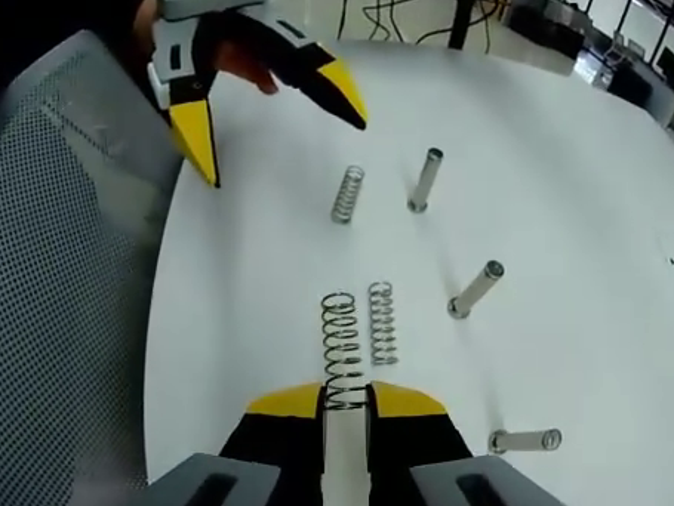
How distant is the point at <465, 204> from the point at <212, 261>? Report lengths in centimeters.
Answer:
21.5 centimeters.
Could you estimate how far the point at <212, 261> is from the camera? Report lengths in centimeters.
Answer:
21.9 centimeters.
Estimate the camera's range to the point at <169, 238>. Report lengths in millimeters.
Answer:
228 millimeters.
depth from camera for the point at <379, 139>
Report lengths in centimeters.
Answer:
30.2 centimeters.
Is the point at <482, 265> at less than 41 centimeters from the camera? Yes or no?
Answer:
Yes.
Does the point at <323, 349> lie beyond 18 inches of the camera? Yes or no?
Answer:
No.
